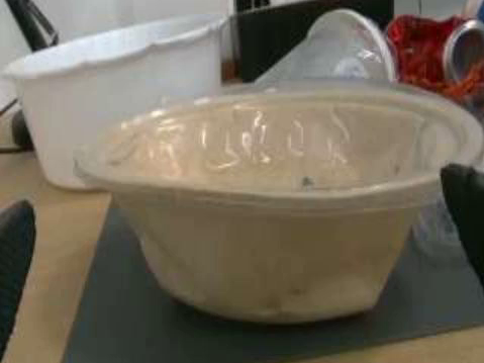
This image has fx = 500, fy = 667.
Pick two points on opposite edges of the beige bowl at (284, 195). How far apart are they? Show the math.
Physical size ≈ 12.5 cm
Opposite edges: (274, 88), (296, 322)
Apparent size = √((296 − 274)² + (322 − 88)²) = 235 px
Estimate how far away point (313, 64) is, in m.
0.371
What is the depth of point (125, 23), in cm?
77.8
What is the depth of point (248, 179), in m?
0.299
